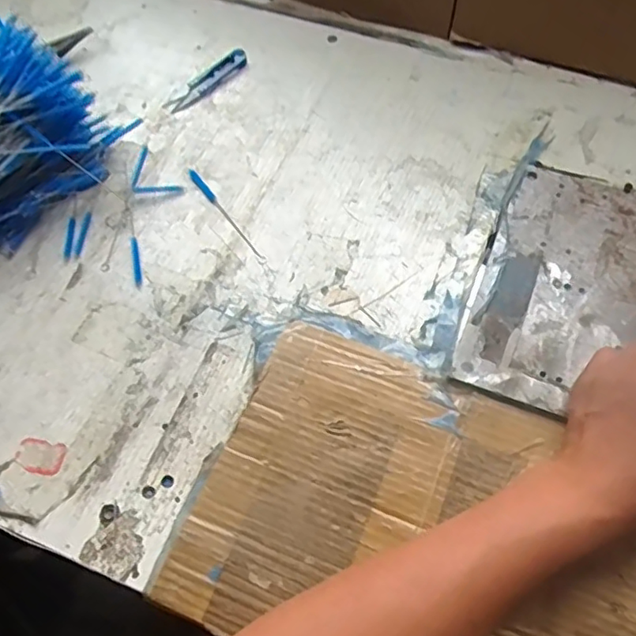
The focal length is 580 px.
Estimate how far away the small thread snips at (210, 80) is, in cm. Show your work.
Edges: (168, 111), (245, 53)
True size ≈ 9.9 cm
Apparent size = √((245 − 168)² + (111 − 53)²) = 96 px
Distance from the camera = focal length × true size ÷ apparent size = 580 × 9.9 ÷ 96 = 59.8 cm
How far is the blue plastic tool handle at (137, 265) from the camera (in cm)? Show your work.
Edges: (134, 237), (139, 287)
True size ≈ 4.3 cm
Apparent size = √((139 − 134)² + (287 − 237)²) = 50 px
Distance from the camera = focal length × true size ÷ apparent size = 580 × 4.3 ÷ 50 = 49.9 cm
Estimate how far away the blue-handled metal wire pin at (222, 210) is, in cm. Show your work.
Edges: (188, 169), (263, 262)
True size ≈ 10.7 cm
Apparent size = √((263 − 188)² + (262 − 169)²) = 119 px
Distance from the camera = focal length × true size ÷ apparent size = 580 × 10.7 ÷ 119 = 52.2 cm
